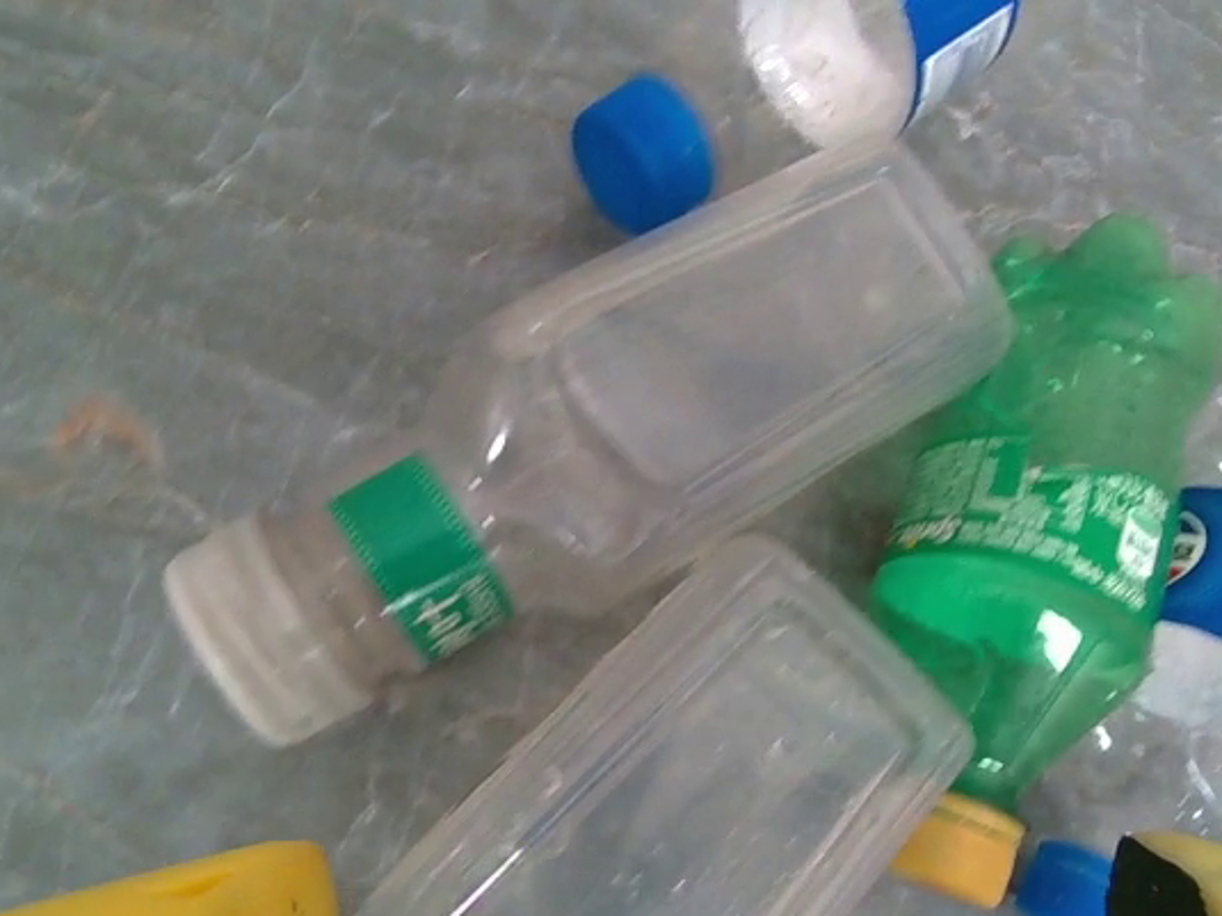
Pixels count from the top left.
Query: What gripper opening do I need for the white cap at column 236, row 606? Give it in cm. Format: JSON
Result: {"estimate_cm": 1.7}
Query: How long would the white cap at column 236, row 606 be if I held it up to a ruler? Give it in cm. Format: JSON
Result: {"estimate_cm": 3.7}
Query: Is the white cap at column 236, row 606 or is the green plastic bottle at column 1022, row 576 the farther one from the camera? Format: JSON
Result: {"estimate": "green plastic bottle"}
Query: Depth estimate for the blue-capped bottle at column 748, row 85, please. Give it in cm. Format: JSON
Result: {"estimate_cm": 24.9}
